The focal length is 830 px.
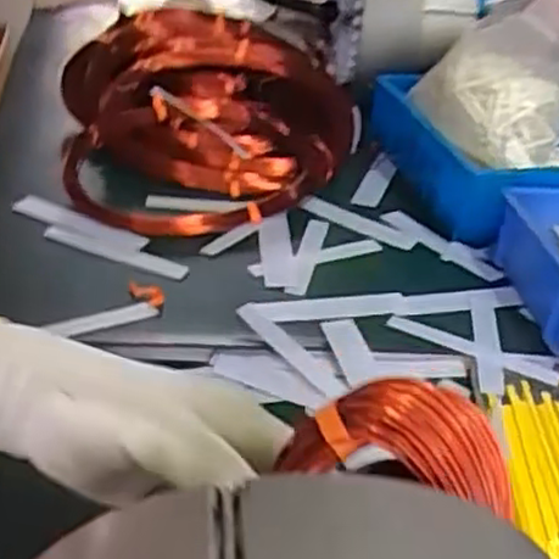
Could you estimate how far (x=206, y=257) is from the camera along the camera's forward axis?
0.600 meters

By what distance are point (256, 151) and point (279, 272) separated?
177mm

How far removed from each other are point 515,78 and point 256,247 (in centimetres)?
25.3

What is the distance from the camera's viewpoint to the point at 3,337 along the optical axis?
1.117 ft

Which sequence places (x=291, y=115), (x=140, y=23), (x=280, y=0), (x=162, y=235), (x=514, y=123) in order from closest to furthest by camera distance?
(x=162, y=235)
(x=514, y=123)
(x=291, y=115)
(x=140, y=23)
(x=280, y=0)

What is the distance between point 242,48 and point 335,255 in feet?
0.825

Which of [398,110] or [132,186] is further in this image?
[398,110]

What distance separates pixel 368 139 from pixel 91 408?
57.7 centimetres

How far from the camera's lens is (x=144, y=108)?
72.6cm

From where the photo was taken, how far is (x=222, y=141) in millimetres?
727

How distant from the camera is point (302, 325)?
536 millimetres

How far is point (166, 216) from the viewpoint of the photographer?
24.59 inches

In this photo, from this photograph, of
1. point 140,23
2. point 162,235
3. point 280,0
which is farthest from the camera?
point 280,0

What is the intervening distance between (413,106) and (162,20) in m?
0.277

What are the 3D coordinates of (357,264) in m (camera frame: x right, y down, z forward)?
(0.057, -0.010, 0.624)

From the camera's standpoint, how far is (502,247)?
2.077ft

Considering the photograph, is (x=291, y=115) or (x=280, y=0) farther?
(x=280, y=0)

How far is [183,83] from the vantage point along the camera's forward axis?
31.06 inches

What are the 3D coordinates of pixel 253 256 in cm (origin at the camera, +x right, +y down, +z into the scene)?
(-1.9, -1.6, 60.7)

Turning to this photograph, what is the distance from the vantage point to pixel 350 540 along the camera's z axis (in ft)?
0.566

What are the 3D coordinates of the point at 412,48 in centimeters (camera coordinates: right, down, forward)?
(12.4, -21.7, 81.8)

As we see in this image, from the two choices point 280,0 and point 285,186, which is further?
point 280,0

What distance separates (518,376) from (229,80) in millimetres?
441
